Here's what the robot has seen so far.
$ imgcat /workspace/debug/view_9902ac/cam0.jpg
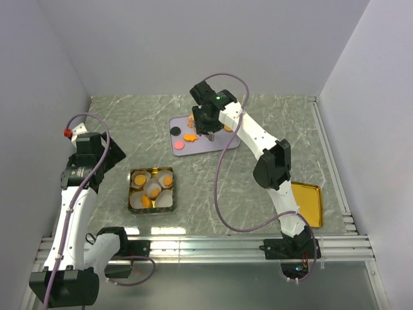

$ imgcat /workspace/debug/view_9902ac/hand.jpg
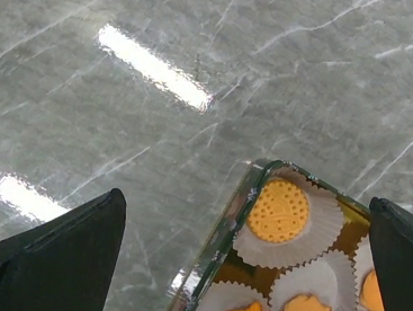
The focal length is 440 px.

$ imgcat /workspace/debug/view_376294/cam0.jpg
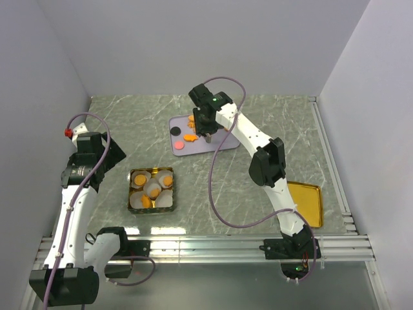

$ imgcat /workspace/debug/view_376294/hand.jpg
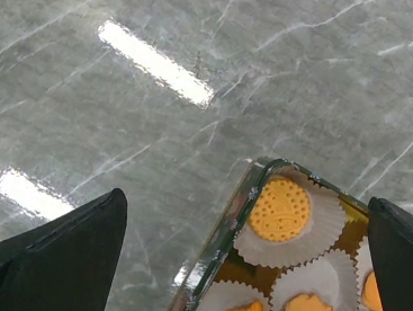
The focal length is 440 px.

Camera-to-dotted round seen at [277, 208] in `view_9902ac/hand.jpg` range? 0.325m
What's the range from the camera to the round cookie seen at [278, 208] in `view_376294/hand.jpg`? 0.322m
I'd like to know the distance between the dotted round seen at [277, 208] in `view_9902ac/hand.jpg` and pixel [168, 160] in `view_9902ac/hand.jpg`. 0.088m
